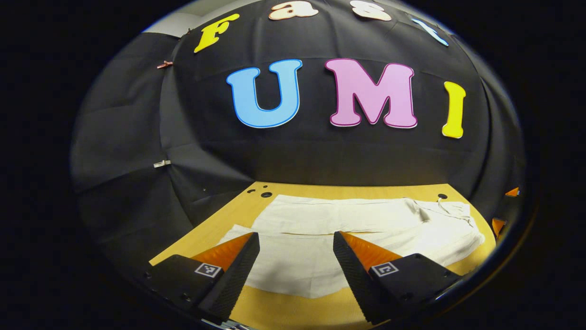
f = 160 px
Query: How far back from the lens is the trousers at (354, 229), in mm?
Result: 401 mm
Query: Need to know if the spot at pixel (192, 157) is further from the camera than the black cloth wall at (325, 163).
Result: yes
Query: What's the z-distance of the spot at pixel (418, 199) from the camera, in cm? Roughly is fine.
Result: 47 cm
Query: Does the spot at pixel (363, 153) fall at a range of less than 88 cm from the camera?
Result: yes
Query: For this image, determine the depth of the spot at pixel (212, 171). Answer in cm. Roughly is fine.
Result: 77 cm
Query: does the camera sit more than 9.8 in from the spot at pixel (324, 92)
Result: yes
